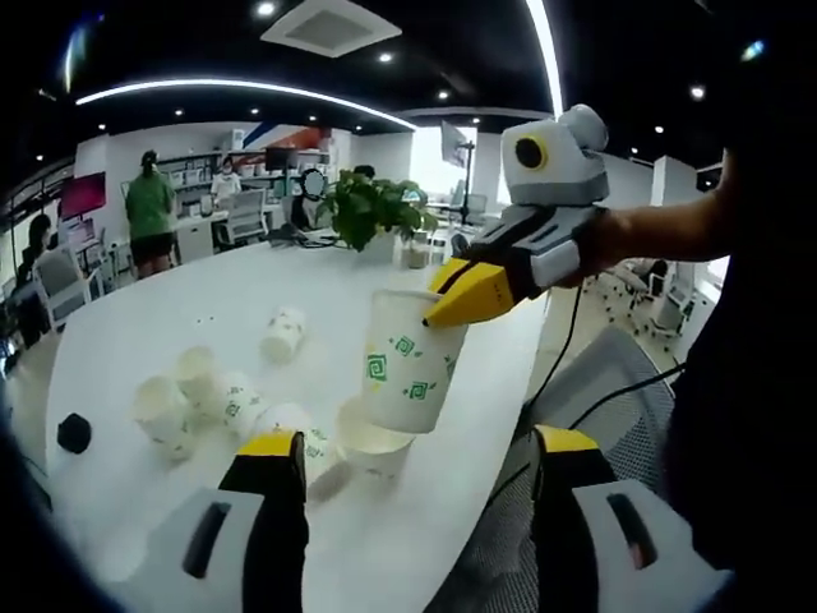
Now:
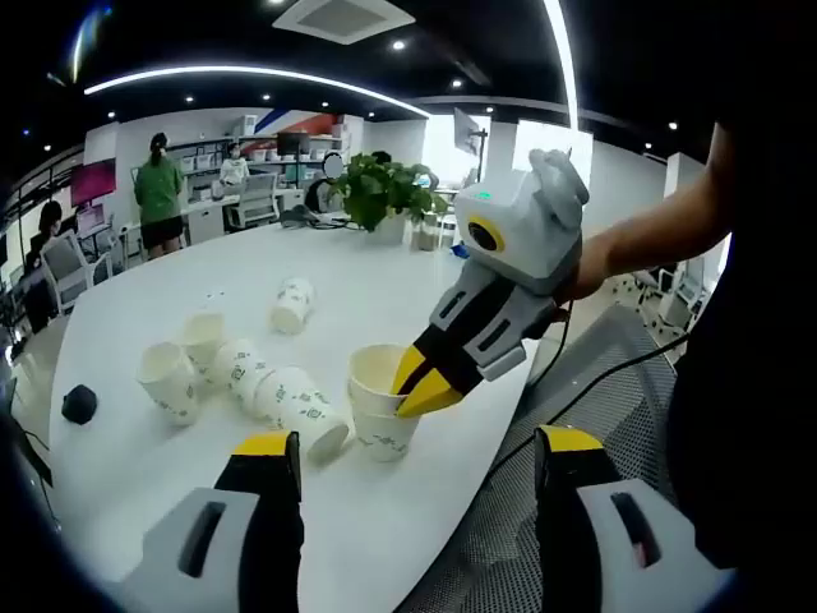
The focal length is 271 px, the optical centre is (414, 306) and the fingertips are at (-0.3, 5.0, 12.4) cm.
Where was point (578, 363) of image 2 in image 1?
[573, 388]
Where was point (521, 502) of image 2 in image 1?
[522, 521]
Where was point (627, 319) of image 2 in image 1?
[623, 341]
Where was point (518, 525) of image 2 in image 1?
[522, 544]
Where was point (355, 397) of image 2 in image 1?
[350, 432]
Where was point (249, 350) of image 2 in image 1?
[242, 384]
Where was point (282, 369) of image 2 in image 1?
[278, 406]
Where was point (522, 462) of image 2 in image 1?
[523, 486]
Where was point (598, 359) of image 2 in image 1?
[593, 383]
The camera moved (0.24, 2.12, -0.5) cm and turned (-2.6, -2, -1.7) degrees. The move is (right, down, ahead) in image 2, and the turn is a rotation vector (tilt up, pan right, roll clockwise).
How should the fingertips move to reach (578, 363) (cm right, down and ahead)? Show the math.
Match in image 1: (573, 388)
Lens distortion: too large to triangulate
Depth ≈ 28.7 cm
Right of the camera ≈ 20.5 cm
Down from the camera ≈ 7.1 cm
Offset = (right, down, depth) − fingertips = (20.5, 7.1, 28.7) − (-0.3, 5.0, 12.4) = (20.8, 2.1, 16.3) cm
Would the fingertips close on that exact spot? no
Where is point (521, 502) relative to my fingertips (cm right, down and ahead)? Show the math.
Match in image 1: (522, 521)
Lens distortion: too large to triangulate
Depth ≈ 18.7 cm
Right of the camera ≈ 9.9 cm
Down from the camera ≈ 18.2 cm
Offset = (right, down, depth) − fingertips = (9.9, 18.2, 18.7) − (-0.3, 5.0, 12.4) = (10.2, 13.2, 6.3) cm
Would the fingertips close on that exact spot? no
